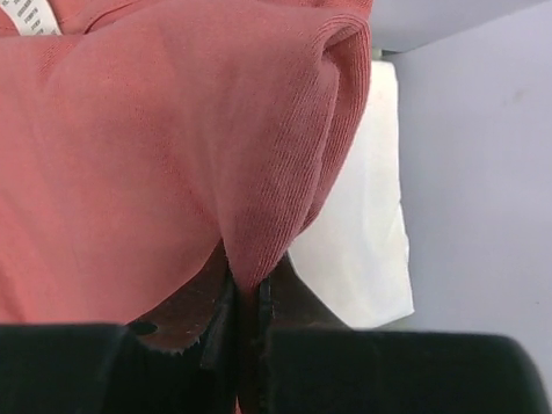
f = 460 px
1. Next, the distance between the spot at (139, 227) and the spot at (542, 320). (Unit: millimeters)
318 millimeters
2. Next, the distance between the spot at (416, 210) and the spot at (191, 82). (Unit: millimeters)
336 millimeters
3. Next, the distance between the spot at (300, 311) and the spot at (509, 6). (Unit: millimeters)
328 millimeters
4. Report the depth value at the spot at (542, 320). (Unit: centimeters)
34.5 centimeters
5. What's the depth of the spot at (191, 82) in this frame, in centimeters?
13.6 centimeters
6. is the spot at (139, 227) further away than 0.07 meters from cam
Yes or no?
yes
